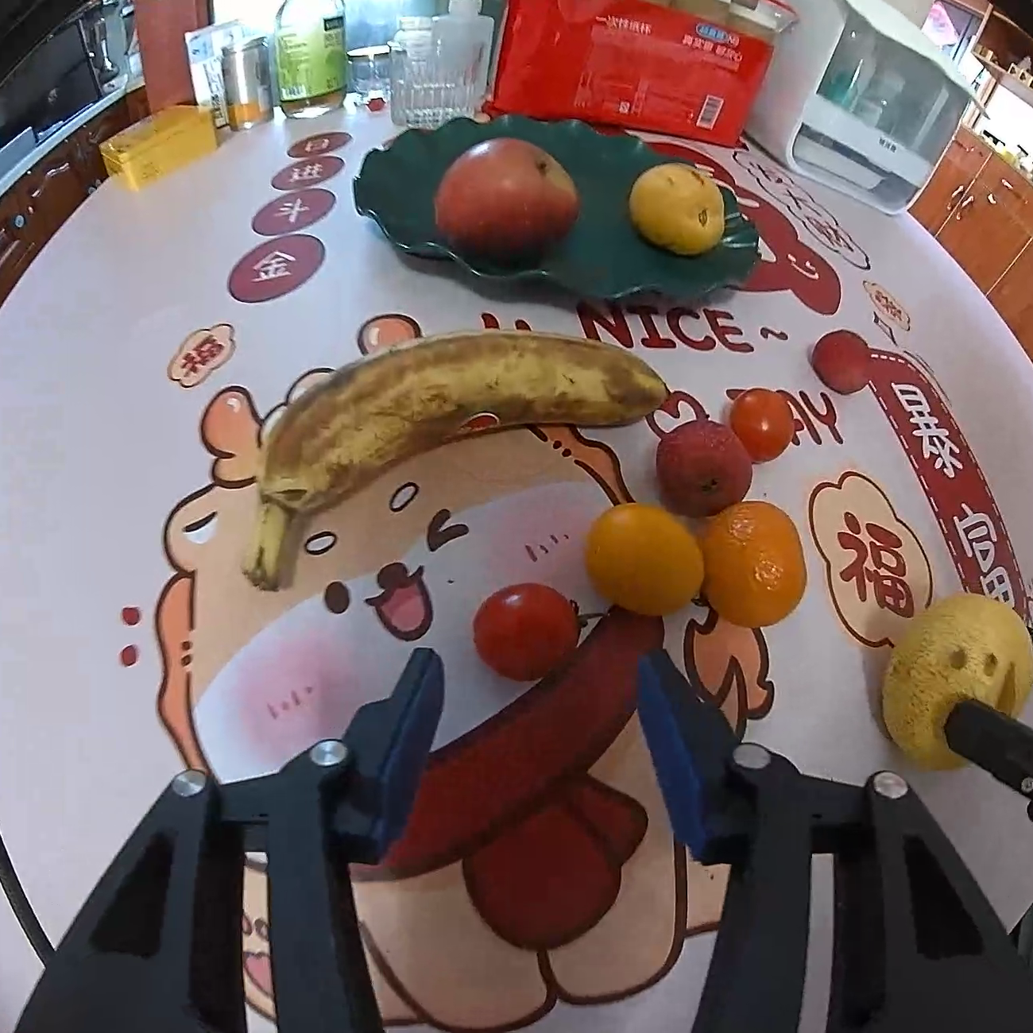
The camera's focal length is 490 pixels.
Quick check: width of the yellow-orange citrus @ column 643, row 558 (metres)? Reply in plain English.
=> Edge to edge, the yellow-orange citrus @ column 643, row 558 spans 0.037 metres.
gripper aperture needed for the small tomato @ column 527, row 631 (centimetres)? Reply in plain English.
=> The physical width of the small tomato @ column 527, row 631 comes out to 2.9 centimetres.
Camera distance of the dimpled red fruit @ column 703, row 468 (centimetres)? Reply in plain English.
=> The dimpled red fruit @ column 703, row 468 is at a depth of 15.0 centimetres.
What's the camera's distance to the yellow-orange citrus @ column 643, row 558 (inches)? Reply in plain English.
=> Measured from the camera, the yellow-orange citrus @ column 643, row 558 is 5.3 inches away.
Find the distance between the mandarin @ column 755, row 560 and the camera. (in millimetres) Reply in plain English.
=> The camera sees the mandarin @ column 755, row 560 at a depth of 132 millimetres.
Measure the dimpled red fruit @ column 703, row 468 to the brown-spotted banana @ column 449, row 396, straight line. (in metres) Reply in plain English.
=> Taking depth into account, the dimpled red fruit @ column 703, row 468 and the brown-spotted banana @ column 449, row 396 are 0.084 metres apart.
